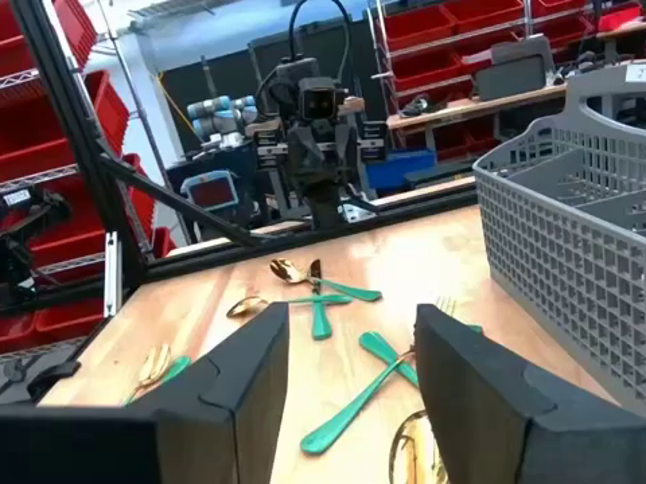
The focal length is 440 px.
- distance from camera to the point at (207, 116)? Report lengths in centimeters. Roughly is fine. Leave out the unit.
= 280
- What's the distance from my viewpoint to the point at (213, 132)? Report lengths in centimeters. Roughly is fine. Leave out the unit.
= 284
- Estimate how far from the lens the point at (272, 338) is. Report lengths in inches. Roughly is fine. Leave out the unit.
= 3
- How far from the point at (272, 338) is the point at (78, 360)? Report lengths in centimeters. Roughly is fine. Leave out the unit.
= 58
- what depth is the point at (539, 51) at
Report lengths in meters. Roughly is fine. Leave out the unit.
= 2.92
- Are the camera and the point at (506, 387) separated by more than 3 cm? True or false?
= true
